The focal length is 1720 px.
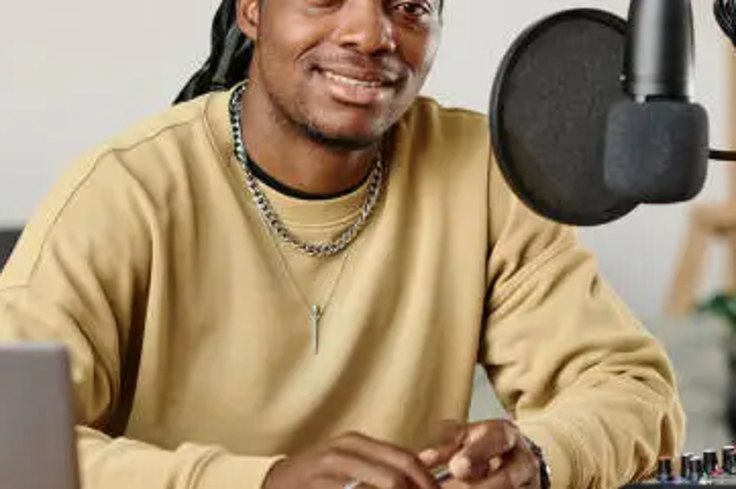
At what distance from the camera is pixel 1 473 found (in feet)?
3.33

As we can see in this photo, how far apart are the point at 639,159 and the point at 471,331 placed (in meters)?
0.80

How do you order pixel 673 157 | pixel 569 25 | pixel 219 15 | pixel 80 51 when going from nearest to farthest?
pixel 673 157
pixel 569 25
pixel 219 15
pixel 80 51

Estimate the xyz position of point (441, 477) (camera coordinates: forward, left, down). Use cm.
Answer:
(144, -6, 20)

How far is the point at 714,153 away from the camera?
1.24 meters

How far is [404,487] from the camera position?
133 cm

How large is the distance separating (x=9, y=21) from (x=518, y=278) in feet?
4.51

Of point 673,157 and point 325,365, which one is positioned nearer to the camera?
point 673,157

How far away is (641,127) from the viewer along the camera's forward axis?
1088mm

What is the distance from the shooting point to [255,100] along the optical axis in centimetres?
188

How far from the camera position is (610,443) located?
63.3 inches

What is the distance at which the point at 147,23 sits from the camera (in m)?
2.99

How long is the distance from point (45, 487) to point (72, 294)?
628mm

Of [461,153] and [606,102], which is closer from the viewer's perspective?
[606,102]

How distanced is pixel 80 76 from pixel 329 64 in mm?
1243

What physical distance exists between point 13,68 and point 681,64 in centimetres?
201

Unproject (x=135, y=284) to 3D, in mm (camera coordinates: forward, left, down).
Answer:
(1721, 233, 40)

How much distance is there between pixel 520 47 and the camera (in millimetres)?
1262

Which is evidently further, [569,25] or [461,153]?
[461,153]

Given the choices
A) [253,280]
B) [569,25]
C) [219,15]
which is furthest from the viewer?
[219,15]

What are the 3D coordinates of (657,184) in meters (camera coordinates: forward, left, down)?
(1.08, -0.18, -0.04)

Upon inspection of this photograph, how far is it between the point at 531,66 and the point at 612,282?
7.17ft

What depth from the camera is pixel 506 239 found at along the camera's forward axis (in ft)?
6.16
